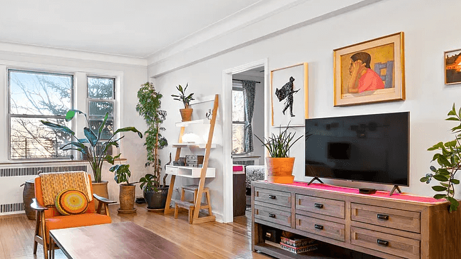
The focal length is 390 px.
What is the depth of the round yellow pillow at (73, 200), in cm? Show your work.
Edges: (54, 202), (88, 202)
Real span ≈ 32.2 cm
Span in the image = 88 - 54 = 34 px
Depth = focal length · real span / span in the image = 390 · 32.2 / 34 = 369.4 cm
